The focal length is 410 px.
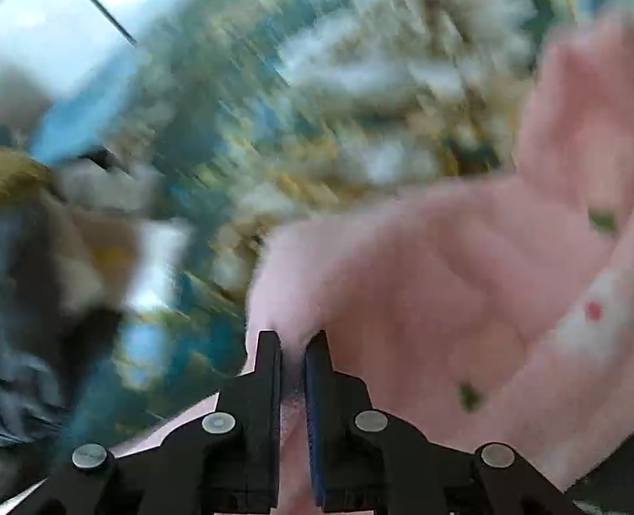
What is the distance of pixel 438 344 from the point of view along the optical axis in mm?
154

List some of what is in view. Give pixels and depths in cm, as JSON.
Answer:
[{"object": "floral bedspread", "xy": [389, 57], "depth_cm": 34.0}, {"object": "pink fleece", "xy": [522, 284], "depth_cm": 15.7}]

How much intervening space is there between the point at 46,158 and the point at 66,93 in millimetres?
767

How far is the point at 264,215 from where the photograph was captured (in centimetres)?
30.9

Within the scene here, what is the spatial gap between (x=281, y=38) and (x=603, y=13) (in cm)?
38.6

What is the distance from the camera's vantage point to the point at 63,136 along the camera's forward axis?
0.90 meters

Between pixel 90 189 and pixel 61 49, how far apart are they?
1420 mm

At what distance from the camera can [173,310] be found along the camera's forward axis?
1.007 ft

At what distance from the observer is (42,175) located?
1.024 feet

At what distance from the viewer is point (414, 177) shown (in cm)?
25.5

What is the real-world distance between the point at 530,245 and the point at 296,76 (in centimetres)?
32.3

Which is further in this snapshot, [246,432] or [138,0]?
[138,0]

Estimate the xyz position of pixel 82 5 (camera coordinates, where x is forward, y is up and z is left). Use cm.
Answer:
(118.7, 97.1, 89.4)

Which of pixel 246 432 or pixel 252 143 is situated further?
pixel 252 143

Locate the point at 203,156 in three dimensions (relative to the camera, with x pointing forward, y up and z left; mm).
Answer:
(412, 105, 118)

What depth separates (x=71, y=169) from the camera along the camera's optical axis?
15.54 inches

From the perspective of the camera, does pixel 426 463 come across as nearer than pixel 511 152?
Yes

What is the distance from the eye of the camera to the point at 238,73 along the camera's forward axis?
487 millimetres
